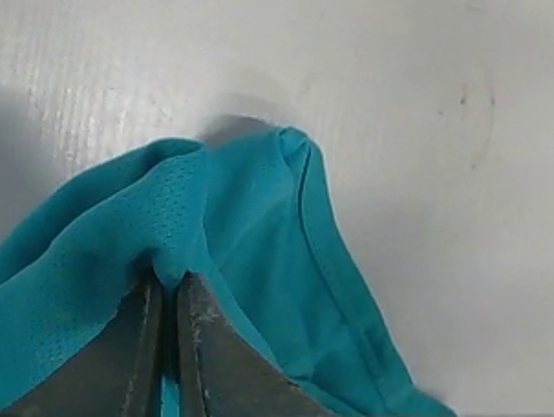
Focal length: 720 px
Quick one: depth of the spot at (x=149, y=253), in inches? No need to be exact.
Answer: Close to 6 in.
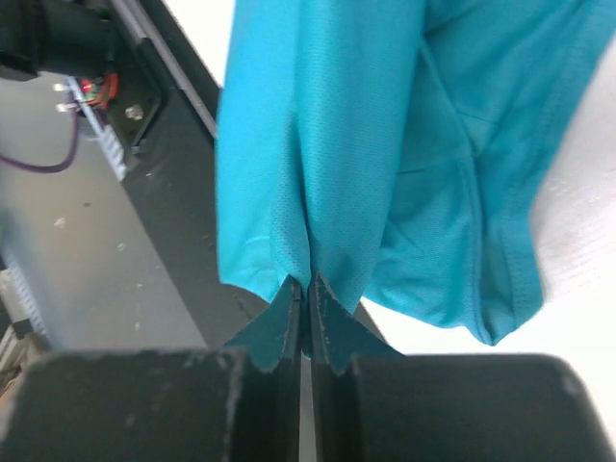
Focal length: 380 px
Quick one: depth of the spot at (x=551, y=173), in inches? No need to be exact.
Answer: Close to 8 in.
